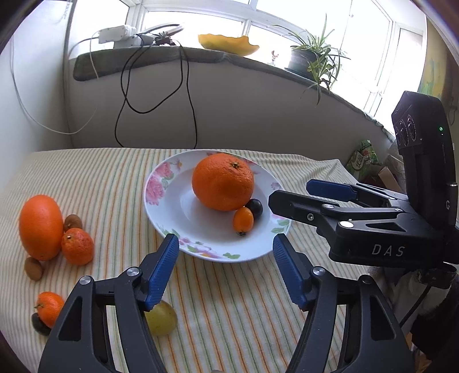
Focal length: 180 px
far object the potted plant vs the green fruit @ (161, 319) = The potted plant.
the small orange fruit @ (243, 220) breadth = 0.027m.
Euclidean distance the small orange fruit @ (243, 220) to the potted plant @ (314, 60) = 0.511m.
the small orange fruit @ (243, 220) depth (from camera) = 0.193m.
